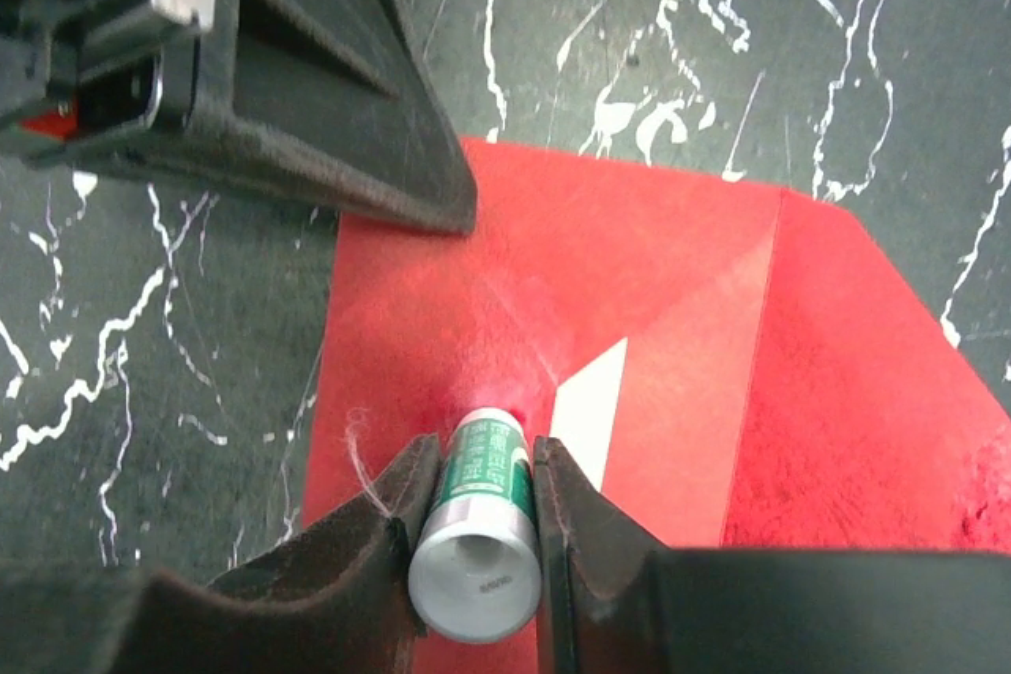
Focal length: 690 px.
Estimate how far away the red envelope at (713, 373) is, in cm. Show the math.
True span ≈ 17.2 cm
Edge pixels: (329, 324), (1002, 411)
Span in the image = √((1002 − 329)² + (411 − 324)²) = 679 px
Depth = focal length × true span ÷ span in the image = 690 × 17.2 ÷ 679 = 17.5 cm
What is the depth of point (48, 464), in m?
0.172
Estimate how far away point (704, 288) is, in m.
0.173
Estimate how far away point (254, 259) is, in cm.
17.0
